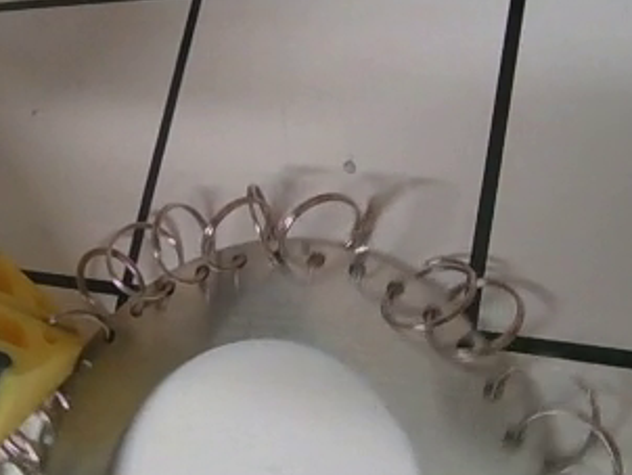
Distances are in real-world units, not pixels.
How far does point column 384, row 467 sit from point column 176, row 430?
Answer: Around 5.8 cm.
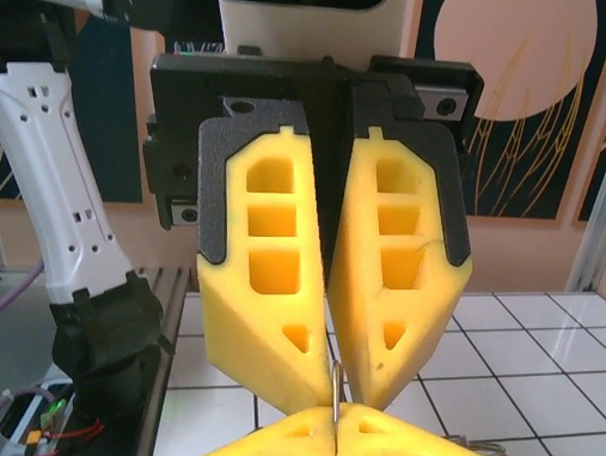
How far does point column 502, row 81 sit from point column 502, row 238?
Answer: Around 26.6 cm.
